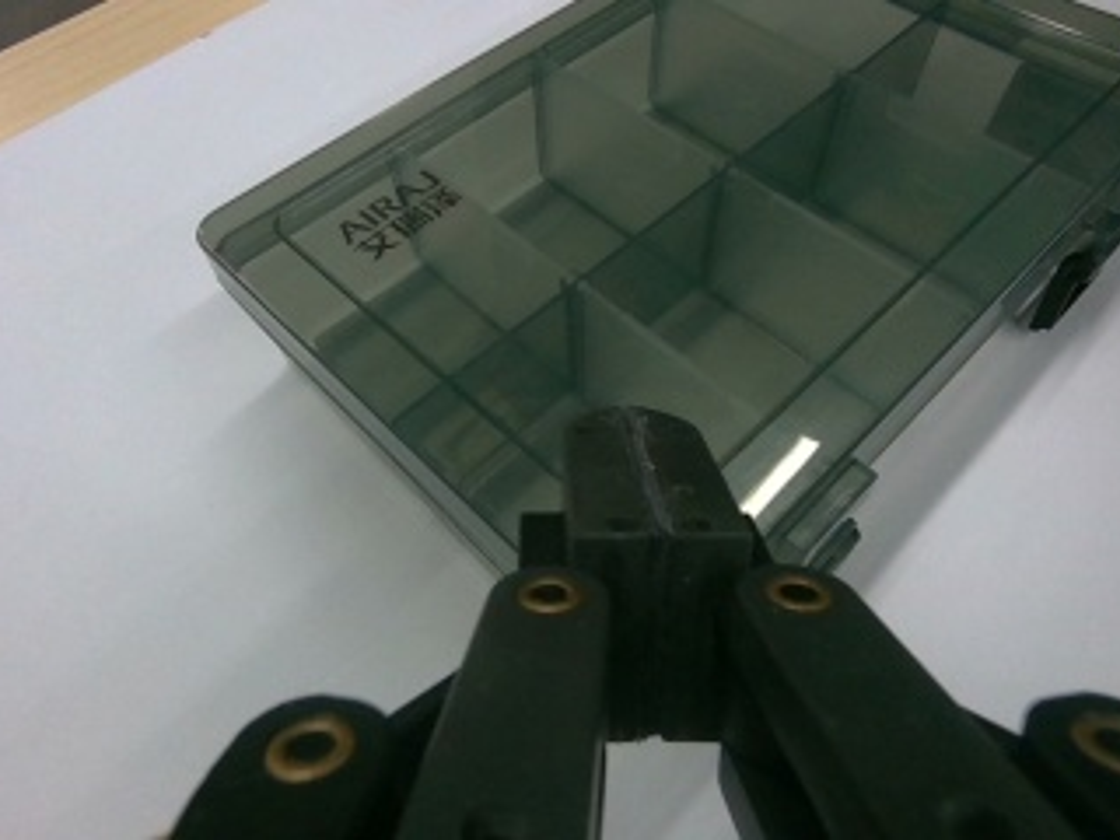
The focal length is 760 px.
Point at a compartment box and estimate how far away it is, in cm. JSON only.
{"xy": [708, 215], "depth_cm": 18.9}
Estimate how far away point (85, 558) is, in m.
0.17
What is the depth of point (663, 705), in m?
0.07
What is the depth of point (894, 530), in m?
0.17
